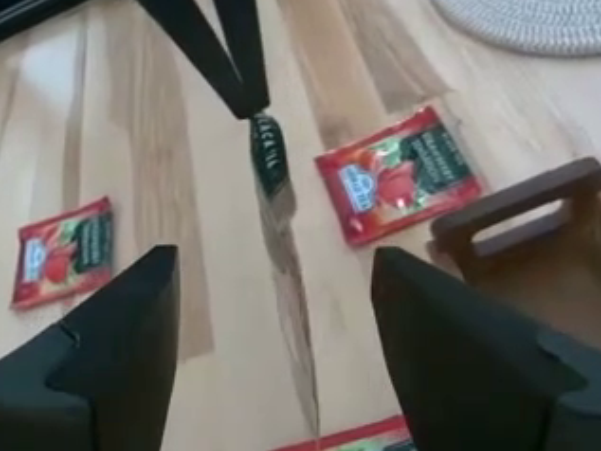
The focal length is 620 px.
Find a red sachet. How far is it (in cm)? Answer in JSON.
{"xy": [399, 179], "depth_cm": 34.2}
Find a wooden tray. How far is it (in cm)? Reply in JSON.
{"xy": [581, 270], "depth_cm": 27.1}
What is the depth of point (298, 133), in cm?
39.7
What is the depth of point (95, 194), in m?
0.442
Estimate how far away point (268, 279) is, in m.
0.342
